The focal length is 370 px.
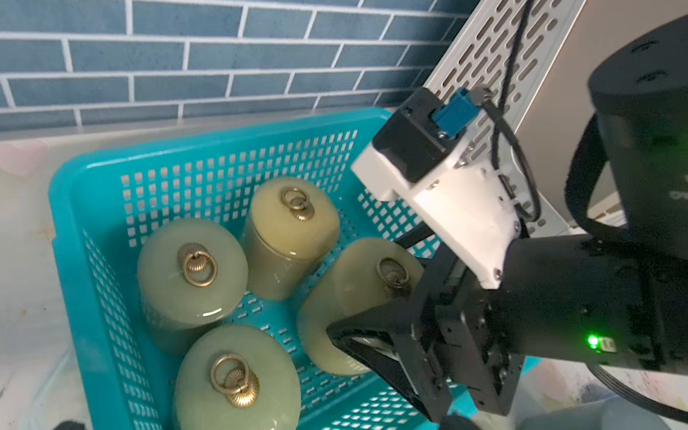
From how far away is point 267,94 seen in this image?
51.3cm

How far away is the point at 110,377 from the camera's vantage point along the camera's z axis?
178 millimetres

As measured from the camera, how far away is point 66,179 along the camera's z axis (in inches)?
8.82

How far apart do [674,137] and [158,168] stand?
288 millimetres

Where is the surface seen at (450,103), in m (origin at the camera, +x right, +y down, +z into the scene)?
(0.044, -0.046, 0.177)

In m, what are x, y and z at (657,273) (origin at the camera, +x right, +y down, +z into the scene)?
(0.110, 0.020, 0.164)

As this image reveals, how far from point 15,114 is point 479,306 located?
0.472 metres

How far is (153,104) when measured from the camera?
1.396 feet

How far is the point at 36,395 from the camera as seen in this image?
0.772 feet

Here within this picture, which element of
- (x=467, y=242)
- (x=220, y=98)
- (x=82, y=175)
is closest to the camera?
(x=467, y=242)

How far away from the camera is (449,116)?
0.584ft

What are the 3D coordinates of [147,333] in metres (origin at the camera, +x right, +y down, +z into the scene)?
(-0.169, 0.097, 0.288)

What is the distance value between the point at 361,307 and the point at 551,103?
34.2 cm

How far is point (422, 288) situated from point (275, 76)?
38.1cm

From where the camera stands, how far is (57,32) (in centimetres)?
30.5

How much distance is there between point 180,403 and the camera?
205 mm

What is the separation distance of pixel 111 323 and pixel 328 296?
147mm

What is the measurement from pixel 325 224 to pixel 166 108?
0.281 m

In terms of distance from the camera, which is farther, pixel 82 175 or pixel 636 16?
pixel 636 16

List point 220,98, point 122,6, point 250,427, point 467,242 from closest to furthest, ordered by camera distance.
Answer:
point 467,242, point 250,427, point 122,6, point 220,98

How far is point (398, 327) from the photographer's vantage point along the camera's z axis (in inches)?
7.68

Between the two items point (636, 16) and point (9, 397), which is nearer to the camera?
point (9, 397)

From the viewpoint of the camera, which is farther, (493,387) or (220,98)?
(220,98)
